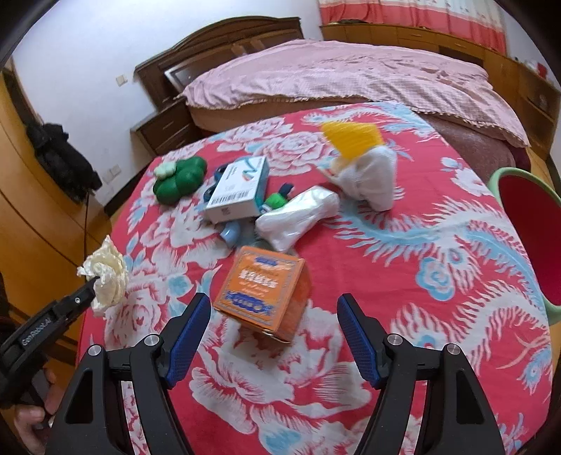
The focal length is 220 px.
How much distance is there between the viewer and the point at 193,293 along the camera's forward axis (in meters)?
0.190

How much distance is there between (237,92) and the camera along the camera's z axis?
95.3cm

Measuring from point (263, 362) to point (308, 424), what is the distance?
57mm

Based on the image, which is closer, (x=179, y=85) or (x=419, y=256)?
(x=419, y=256)

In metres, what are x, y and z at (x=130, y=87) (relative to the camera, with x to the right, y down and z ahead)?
(-1.194, -1.251, 1.136)

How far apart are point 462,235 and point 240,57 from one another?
7.242 feet

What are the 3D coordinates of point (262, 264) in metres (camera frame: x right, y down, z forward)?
(-0.008, 0.015, 0.133)

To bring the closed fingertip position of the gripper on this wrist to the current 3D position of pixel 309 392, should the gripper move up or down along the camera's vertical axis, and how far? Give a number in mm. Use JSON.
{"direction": "down", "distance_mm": 65}

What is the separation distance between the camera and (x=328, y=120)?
315mm

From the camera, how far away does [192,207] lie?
10.40 inches

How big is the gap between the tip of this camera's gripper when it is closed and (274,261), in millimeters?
24

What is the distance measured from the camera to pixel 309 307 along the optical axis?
0.154 m

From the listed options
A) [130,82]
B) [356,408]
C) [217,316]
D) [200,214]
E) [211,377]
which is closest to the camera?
[356,408]

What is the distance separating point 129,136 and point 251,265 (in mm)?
1948

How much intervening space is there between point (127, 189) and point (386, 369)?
2.118m

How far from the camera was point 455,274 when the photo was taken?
12.7 centimetres

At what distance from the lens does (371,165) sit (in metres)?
0.154

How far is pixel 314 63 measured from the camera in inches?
38.12

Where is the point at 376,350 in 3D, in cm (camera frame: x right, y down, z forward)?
(3.8, 4.2, 6.9)

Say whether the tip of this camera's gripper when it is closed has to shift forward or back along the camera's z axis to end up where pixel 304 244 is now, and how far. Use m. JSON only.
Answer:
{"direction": "forward", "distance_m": 0.058}

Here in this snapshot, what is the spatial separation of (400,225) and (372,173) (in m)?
0.054

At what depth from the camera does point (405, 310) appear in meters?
0.129

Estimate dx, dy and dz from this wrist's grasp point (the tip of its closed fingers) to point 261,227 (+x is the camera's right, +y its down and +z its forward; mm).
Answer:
(-12, -47, 43)

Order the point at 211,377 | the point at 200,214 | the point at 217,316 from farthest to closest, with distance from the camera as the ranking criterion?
the point at 200,214, the point at 217,316, the point at 211,377

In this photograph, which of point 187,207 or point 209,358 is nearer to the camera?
point 209,358

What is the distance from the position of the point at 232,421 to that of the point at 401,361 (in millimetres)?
129

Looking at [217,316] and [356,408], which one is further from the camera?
[217,316]
